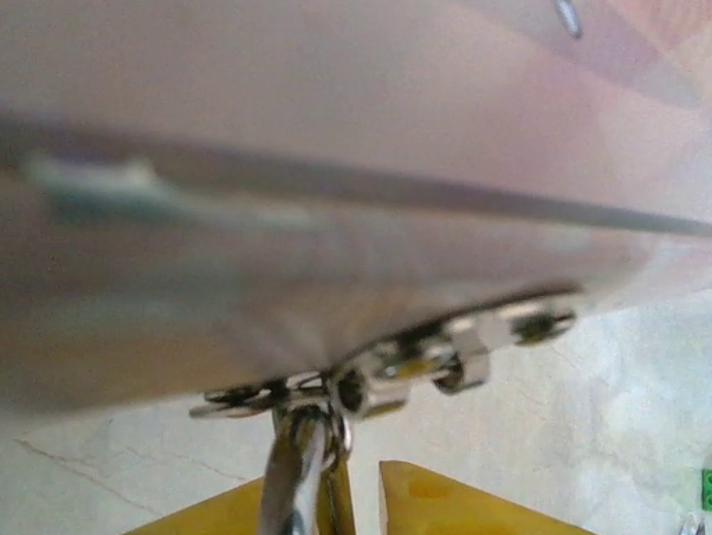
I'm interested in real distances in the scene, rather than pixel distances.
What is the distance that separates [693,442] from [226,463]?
420 mm

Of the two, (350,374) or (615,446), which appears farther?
(615,446)

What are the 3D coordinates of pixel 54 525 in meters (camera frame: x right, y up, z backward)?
(-0.066, -0.056, -0.114)

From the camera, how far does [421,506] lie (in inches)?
2.84

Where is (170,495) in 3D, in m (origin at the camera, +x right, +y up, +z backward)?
(-0.047, -0.057, -0.133)

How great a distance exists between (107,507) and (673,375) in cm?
41.5

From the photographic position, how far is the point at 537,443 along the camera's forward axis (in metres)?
0.260

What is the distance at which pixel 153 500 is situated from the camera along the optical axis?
13.0cm

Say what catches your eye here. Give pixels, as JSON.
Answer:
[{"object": "padlock", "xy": [296, 499]}]

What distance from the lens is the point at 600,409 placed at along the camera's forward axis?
313 mm

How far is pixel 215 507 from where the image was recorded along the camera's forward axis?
7.2 centimetres

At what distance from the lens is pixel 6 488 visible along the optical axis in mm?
109

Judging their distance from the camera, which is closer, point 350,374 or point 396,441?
point 350,374

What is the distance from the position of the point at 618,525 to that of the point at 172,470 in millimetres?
287

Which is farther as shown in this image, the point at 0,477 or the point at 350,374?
the point at 0,477

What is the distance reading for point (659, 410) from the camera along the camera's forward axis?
381mm

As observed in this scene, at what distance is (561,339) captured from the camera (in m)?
0.289
